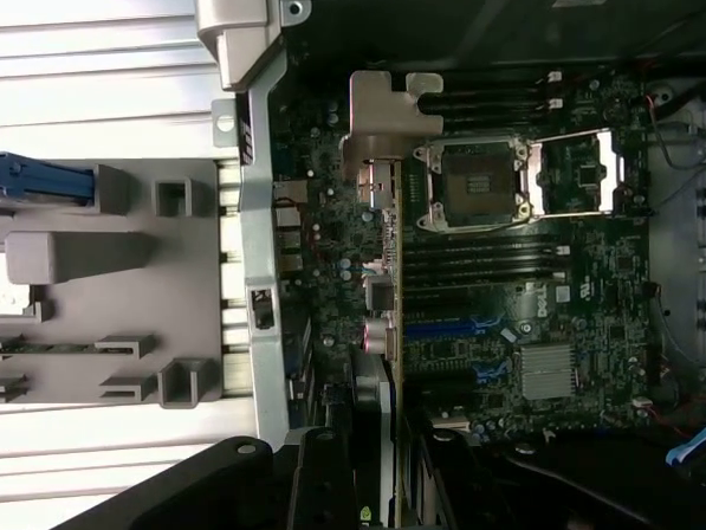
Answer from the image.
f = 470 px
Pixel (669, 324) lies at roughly 406 mm from the camera.
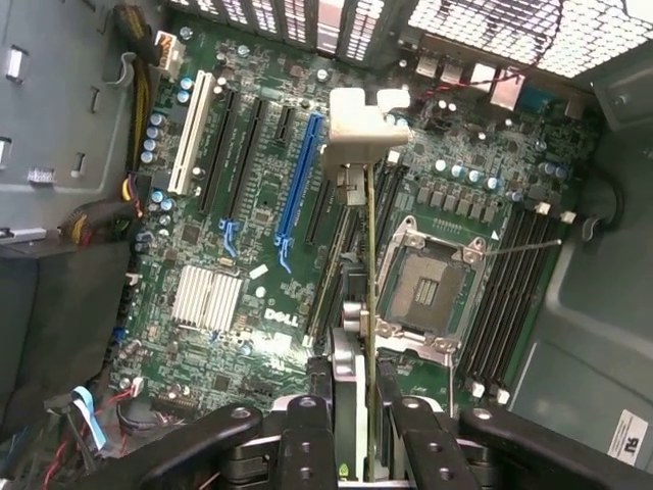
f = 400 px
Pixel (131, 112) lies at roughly 272 mm from the camera.
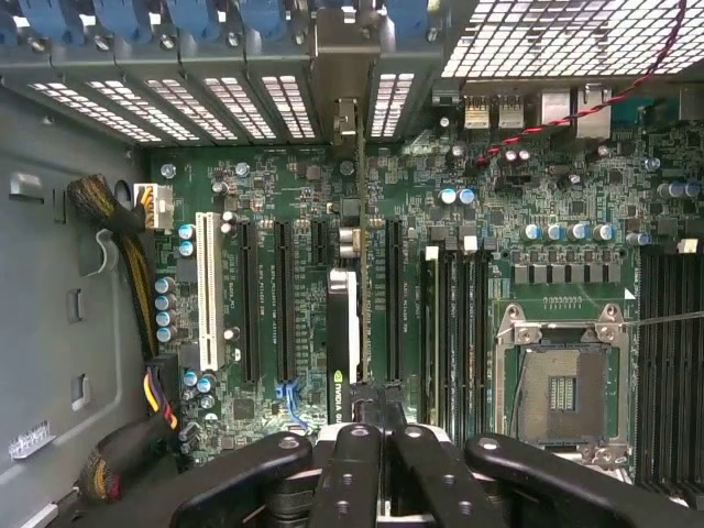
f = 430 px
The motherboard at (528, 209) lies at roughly 241 mm from the camera.
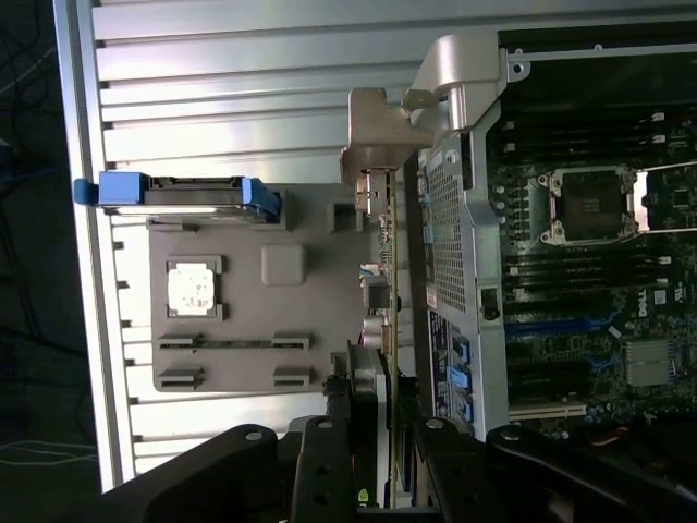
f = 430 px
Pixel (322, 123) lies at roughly 427 mm from the camera.
